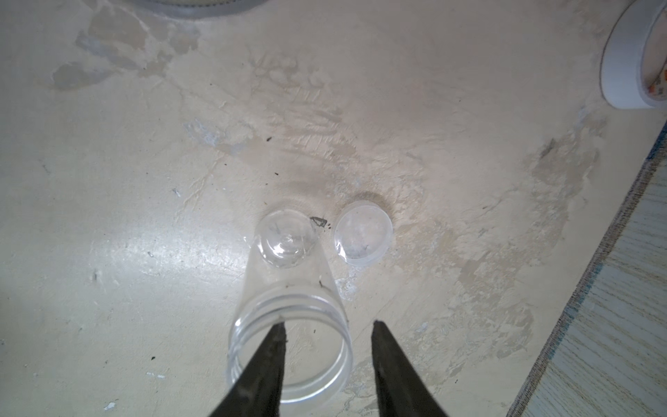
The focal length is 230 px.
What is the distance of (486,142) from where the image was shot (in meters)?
0.221

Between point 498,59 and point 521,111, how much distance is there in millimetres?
53

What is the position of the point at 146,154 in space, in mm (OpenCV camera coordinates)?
(-131, -34, 167)

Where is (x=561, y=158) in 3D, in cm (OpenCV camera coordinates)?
(24.3, -4.7, 24.5)

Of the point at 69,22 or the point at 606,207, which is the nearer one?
the point at 69,22

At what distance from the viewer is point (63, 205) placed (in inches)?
6.51

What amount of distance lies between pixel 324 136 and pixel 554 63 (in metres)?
0.220

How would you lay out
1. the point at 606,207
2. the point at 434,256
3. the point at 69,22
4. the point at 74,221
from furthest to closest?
the point at 606,207 → the point at 434,256 → the point at 74,221 → the point at 69,22

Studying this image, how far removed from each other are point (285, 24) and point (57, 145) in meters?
0.170

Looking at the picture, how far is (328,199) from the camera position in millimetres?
204

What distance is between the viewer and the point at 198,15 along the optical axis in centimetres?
15.0

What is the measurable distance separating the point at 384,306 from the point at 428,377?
133mm

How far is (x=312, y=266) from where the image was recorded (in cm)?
22.0

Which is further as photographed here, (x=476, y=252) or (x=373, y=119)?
(x=476, y=252)

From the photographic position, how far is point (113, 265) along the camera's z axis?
18.4 centimetres

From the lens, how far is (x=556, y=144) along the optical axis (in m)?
0.238

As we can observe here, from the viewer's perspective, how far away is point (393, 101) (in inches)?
7.55
